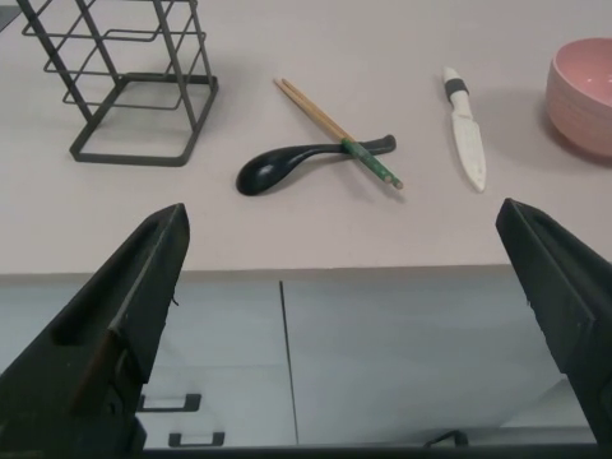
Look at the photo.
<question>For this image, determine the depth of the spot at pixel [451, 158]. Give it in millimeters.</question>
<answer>398 millimeters</answer>
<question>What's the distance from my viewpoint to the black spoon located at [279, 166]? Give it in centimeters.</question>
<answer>35.6 centimeters</answer>
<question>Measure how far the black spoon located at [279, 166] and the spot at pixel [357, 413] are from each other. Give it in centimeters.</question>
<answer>52.4 centimeters</answer>
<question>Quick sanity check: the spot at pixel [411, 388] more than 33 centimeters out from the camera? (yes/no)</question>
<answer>Yes</answer>
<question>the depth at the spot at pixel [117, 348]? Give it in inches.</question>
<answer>3.2 inches</answer>
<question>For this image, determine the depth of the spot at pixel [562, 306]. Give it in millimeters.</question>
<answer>90 millimeters</answer>
